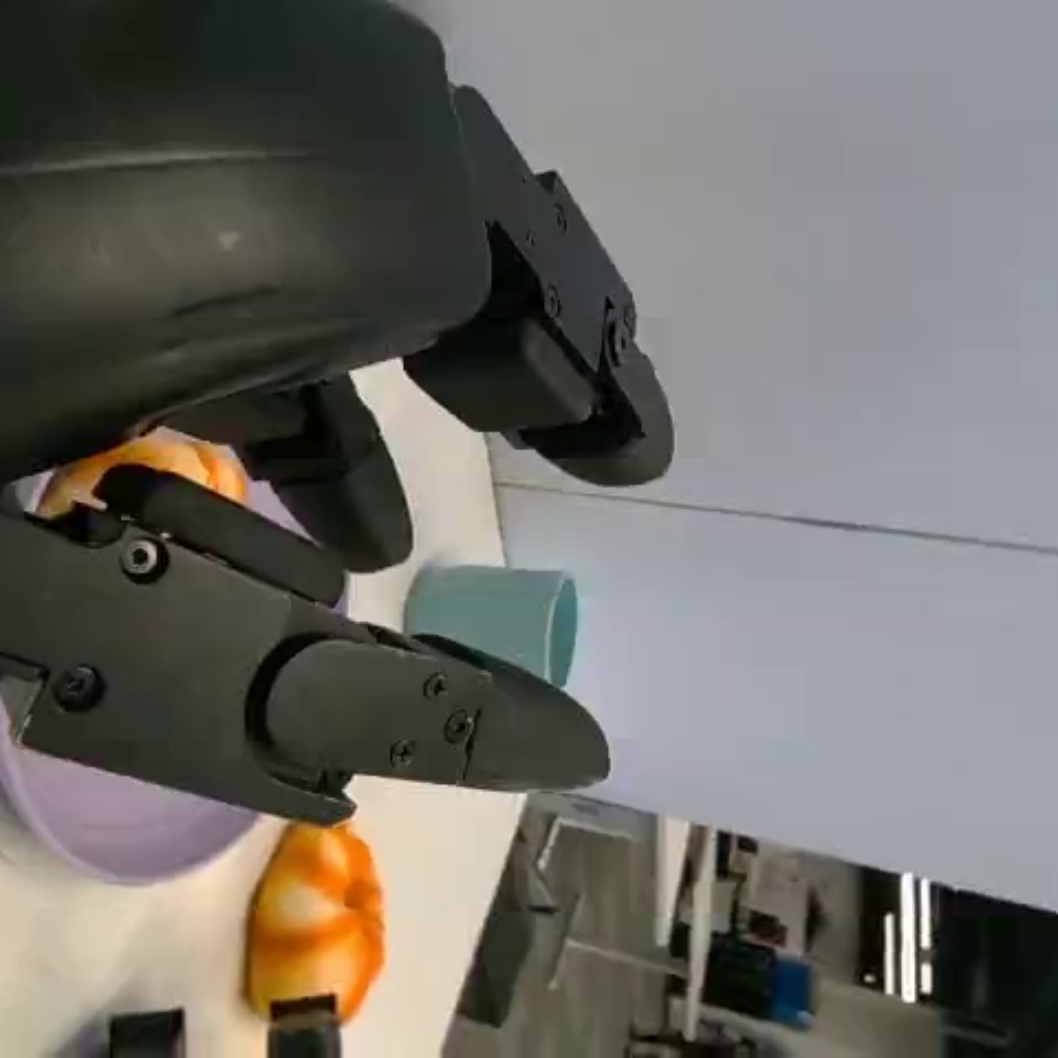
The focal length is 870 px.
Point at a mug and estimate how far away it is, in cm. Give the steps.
Position in the image: (494, 622)
Endpoints: (415, 577), (575, 634)
Apparent size = √((575 - 415)² + (634 - 577)²) = 170 px
Physical size ≈ 11.4 cm
Distance from the camera = focal length × physical size / apparent size = 870 × 11.4 / 170 = 58.3 cm
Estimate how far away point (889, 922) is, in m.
5.193
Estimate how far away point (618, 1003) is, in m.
5.022
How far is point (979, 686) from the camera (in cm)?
61.5
